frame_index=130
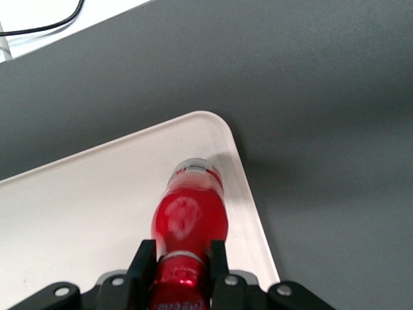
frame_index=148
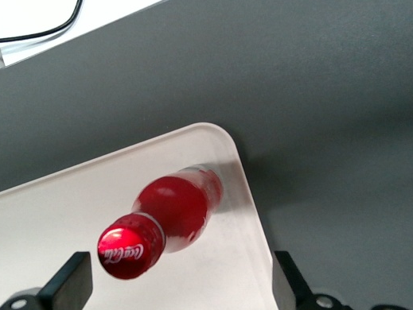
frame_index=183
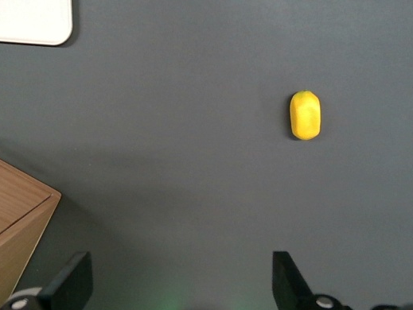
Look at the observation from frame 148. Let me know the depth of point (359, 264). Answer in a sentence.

Point (359, 264) sits 0.299m from the camera.

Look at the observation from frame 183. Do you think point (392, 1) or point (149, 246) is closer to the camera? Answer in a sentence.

Between point (392, 1) and point (149, 246), the one more in the foreground is point (392, 1).

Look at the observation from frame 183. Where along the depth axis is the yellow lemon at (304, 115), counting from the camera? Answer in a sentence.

The camera sees the yellow lemon at (304, 115) at a depth of 0.495m.

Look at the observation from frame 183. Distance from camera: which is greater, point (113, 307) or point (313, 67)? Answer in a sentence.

Given point (113, 307) and point (313, 67), the farther one from the lens is point (113, 307).

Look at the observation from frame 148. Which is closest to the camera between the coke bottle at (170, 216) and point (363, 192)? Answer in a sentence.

The coke bottle at (170, 216) and point (363, 192) differ in depth, and the closer of them is the coke bottle at (170, 216).

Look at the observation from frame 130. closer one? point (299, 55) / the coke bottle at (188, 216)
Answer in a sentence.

Checking point (299, 55) against the coke bottle at (188, 216), the one with less depth is the coke bottle at (188, 216).

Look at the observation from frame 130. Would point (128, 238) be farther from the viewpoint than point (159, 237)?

yes

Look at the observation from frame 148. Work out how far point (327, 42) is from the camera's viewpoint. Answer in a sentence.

Relative to the camera, point (327, 42) sits at a depth of 0.294m.

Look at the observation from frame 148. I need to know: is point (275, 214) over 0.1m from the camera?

yes

